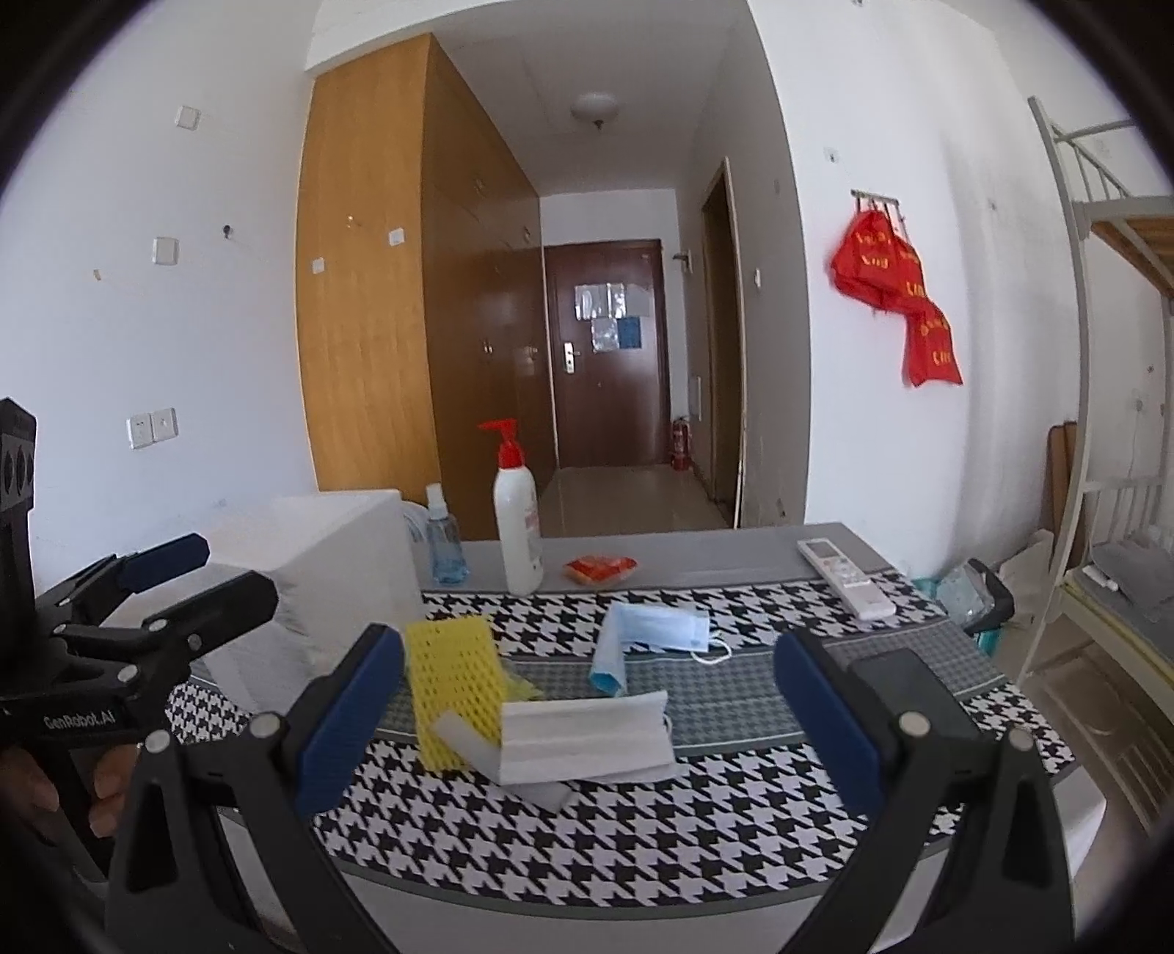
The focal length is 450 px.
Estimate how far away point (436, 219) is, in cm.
140.0
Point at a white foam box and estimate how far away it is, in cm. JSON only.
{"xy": [331, 573], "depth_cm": 28.5}
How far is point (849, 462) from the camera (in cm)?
132.4
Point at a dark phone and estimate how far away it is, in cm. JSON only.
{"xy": [903, 676], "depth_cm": 28.6}
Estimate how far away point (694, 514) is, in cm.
280.0
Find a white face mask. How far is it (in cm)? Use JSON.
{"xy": [588, 734], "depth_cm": 27.7}
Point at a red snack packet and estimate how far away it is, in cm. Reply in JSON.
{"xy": [599, 569], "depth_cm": 51.7}
